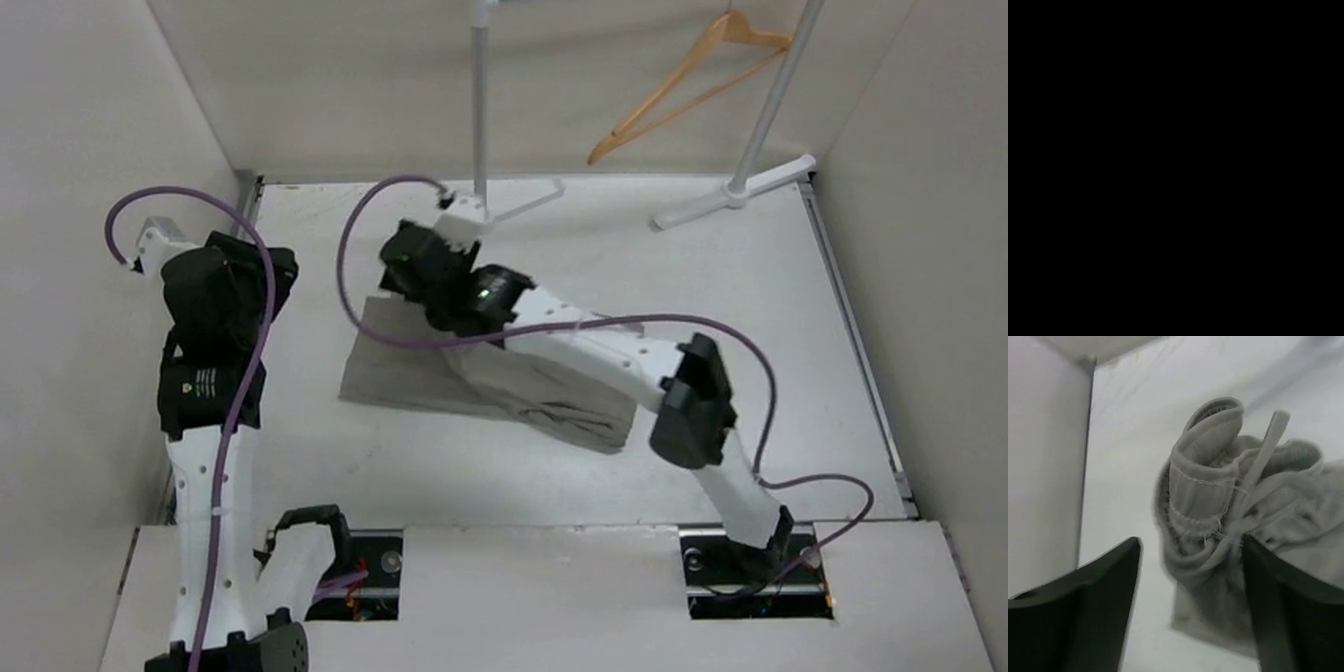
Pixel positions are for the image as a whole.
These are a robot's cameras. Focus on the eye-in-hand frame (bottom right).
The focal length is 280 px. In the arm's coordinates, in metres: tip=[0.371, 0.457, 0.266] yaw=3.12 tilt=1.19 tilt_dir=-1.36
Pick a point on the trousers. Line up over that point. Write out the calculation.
Trousers: pixel (1339, 518)
Spot straight below the gripper: (1196, 542)
Error right in the picture ≈ 0.064 m
Error up in the picture ≈ 0.038 m
Picture right, in the arm's axes = (cos(yaw), sin(yaw)) = (cos(3.12), sin(3.12)) = (-1.000, 0.022)
Picture up, in the arm's axes = (-sin(yaw), cos(yaw)) = (-0.022, -1.000)
Move = error right · picture right + error up · picture up = 0.064 · (-1.000, 0.022) + 0.038 · (-0.022, -1.000) = (-0.065, -0.037) m
Target = tip + move = (0.371, 0.457) + (-0.065, -0.037) = (0.306, 0.420) m
Distance to move = √((-0.065)² + (-0.037)²) = 0.075 m
Lined up before moving (within 0.02 m)? 0.075 ≥ 0.02, so no
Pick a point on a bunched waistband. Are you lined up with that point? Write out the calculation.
Bunched waistband: pixel (1199, 469)
Spot straight below the gripper: (1196, 542)
Error right in the picture ≈ 0.015 m
Error up in the picture ≈ 0.032 m
Picture right, in the arm's axes = (cos(yaw), sin(yaw)) = (cos(3.12), sin(3.12)) = (-1.000, 0.022)
Picture up, in the arm's axes = (-sin(yaw), cos(yaw)) = (-0.022, -1.000)
Move = error right · picture right + error up · picture up = 0.015 · (-1.000, 0.022) + 0.032 · (-0.022, -1.000) = (-0.016, -0.032) m
Target = tip + move = (0.371, 0.457) + (-0.016, -0.032) = (0.355, 0.425) m
Distance to move = √((-0.016)² + (-0.032)²) = 0.036 m
Lined up (within 0.02 m)? 0.036 ≥ 0.02, so no
